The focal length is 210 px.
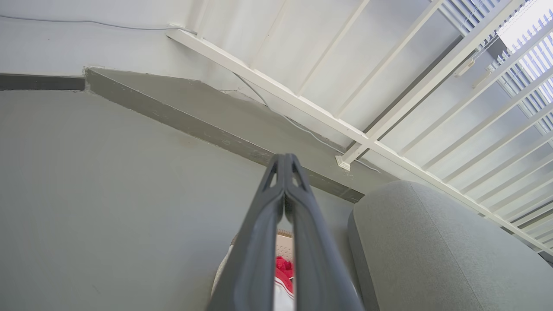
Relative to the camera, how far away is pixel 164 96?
26.22 inches

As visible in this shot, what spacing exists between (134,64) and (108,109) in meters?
0.16

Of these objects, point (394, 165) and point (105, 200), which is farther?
point (394, 165)

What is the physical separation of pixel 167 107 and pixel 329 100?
64.6 cm

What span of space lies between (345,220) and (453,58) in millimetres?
693

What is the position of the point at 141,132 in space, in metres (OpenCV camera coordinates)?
(-0.396, -0.048, 0.620)

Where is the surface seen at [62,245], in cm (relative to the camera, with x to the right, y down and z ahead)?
(-38.3, 17.5, 35.7)

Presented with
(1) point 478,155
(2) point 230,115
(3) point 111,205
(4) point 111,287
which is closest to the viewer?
(4) point 111,287

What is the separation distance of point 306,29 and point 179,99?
0.55 metres

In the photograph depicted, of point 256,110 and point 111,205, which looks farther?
point 256,110

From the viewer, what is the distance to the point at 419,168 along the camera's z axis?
1004 mm

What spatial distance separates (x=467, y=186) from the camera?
1.11 metres

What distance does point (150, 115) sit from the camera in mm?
665

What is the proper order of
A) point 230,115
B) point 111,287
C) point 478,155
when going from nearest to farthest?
point 111,287 < point 230,115 < point 478,155

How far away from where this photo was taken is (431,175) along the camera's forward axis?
1.04 metres

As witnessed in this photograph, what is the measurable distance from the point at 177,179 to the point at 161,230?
150 millimetres

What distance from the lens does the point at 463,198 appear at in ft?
3.66

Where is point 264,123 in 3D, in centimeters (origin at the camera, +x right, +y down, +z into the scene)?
(-4.6, -10.3, 87.7)

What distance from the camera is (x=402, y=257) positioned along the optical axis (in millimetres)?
505

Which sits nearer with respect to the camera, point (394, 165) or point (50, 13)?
point (50, 13)

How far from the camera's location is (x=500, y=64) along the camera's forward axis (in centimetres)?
75.9

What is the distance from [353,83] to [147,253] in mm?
912

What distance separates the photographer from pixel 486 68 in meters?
0.78
